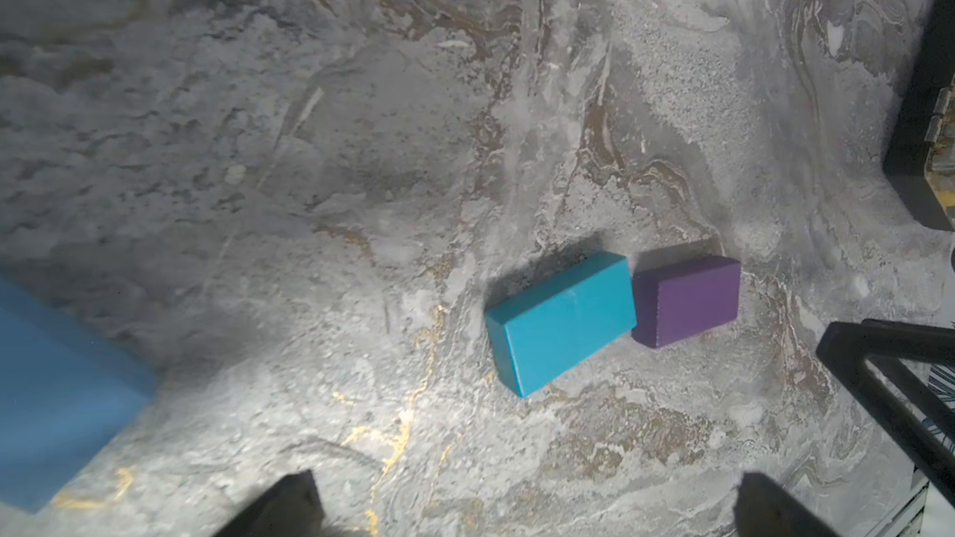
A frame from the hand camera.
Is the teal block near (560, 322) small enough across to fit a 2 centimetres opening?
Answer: no
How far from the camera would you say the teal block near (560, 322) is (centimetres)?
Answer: It's about 16.0 centimetres away.
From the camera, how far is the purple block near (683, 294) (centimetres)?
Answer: Maybe 19.6 centimetres.
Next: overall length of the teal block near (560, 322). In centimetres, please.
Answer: My estimate is 6.1 centimetres.
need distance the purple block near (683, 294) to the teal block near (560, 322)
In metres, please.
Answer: It's about 0.068 metres.
